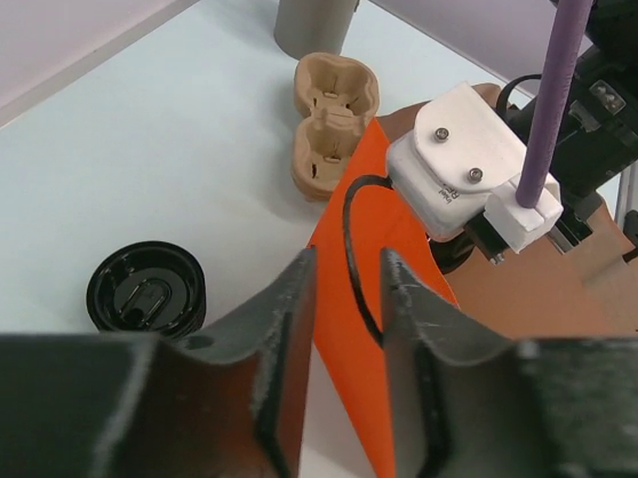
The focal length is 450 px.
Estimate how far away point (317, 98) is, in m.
0.590
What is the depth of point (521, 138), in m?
0.221
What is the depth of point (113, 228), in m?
0.447
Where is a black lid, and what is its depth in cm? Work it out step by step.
Location: (148, 288)
Edges: (90, 281), (205, 294)
Size in the image = √((205 − 90)² + (294 − 281)²) = 116 px
Real size ≈ 9.0 cm
Distance = focal length × real size / size in the image = 450 × 9.0 / 116 = 34.9 cm
